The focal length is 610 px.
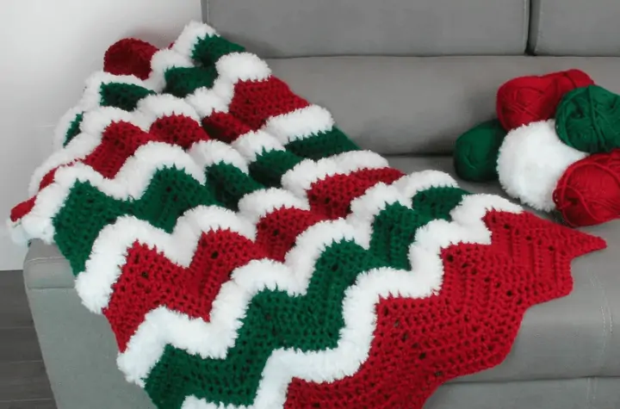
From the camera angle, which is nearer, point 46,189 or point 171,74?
point 46,189

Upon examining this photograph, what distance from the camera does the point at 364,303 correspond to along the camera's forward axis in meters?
0.94

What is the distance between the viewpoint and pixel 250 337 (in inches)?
36.4

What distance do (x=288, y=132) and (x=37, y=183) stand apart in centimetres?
49

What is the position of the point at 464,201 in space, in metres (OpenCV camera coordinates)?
(0.28, -0.01, 1.11)

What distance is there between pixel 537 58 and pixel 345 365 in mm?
917

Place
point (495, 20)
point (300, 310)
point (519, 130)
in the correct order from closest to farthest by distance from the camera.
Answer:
point (300, 310) → point (519, 130) → point (495, 20)

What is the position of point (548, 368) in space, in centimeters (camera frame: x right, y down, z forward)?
(39, 27, 100)

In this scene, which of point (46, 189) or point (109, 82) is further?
point (109, 82)

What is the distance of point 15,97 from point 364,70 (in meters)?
0.94

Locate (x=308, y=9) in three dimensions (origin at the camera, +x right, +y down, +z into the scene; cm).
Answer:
(0, -44, 139)

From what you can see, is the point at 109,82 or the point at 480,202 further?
the point at 109,82

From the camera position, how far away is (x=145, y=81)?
1400 millimetres

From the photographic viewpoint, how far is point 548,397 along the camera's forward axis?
3.49 feet

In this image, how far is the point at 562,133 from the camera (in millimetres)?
1135

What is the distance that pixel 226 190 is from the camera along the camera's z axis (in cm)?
115

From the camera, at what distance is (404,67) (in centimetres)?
140

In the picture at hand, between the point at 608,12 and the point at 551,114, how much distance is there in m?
0.43

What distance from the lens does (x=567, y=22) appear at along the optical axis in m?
1.44

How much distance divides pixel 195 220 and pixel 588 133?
0.72m

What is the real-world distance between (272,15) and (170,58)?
251 millimetres

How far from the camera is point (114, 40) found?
1.61 metres

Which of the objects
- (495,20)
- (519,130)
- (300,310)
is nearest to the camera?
(300,310)
